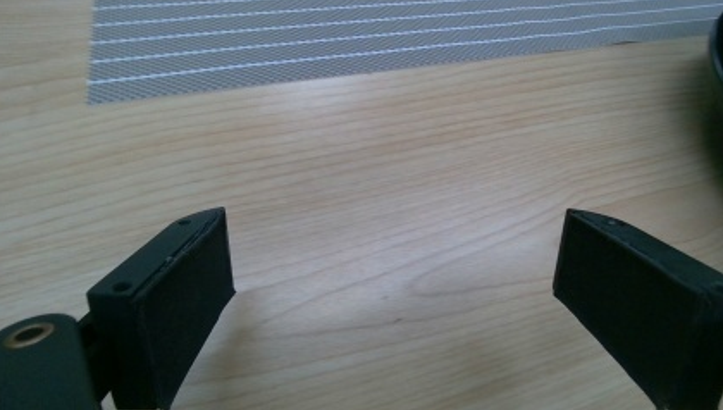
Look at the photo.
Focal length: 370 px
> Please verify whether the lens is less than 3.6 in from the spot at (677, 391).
yep
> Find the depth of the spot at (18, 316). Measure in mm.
about 104 mm
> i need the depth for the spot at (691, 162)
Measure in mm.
about 167 mm
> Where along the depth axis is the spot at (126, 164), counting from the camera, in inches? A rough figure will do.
about 5 in
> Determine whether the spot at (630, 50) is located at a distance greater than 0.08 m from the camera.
yep
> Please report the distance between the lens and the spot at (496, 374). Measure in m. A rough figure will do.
about 0.11 m
